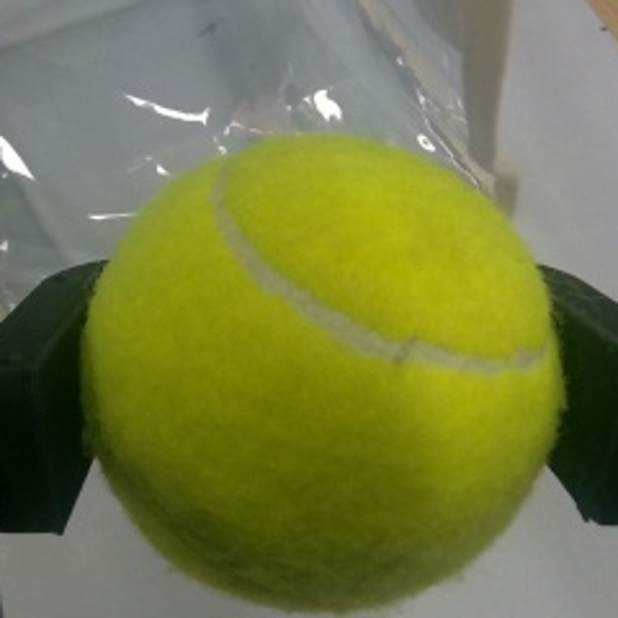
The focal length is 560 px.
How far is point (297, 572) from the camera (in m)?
0.067
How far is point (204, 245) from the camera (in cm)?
7.2
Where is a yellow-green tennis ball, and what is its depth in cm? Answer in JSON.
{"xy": [323, 366], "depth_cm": 6.4}
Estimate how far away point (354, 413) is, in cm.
6.3
